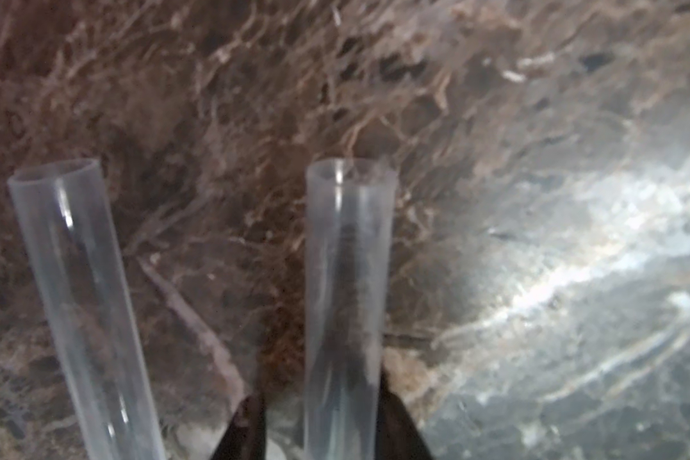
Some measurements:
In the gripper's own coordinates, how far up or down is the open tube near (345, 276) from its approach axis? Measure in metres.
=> 0.030 m up
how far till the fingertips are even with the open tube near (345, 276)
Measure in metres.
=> 0.007 m
